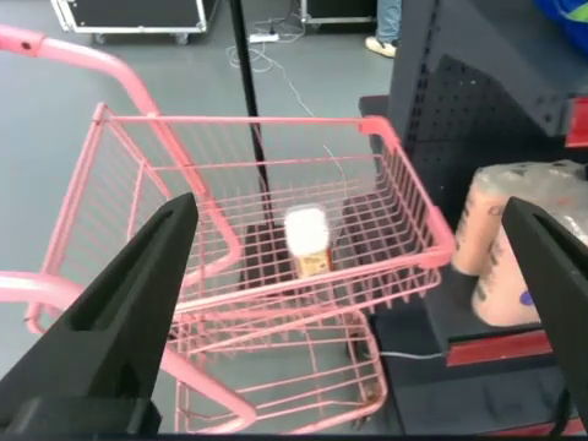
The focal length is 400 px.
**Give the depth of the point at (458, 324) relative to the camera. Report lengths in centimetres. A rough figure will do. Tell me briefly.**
The distance from the camera to the point at (458, 324) is 62 centimetres.

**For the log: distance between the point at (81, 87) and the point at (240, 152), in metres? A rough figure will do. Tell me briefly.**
The distance of the point at (81, 87) from the point at (240, 152) is about 0.99 metres.

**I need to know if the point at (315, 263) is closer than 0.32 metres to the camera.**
No.

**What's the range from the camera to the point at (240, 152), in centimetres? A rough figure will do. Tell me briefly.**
The point at (240, 152) lies at roughly 177 centimetres from the camera.

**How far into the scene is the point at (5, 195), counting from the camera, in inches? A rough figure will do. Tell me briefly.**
From where the picture was taken, the point at (5, 195) is about 64 inches away.

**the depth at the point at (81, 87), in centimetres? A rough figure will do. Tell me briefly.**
Seen from the camera, the point at (81, 87) lies at a depth of 212 centimetres.

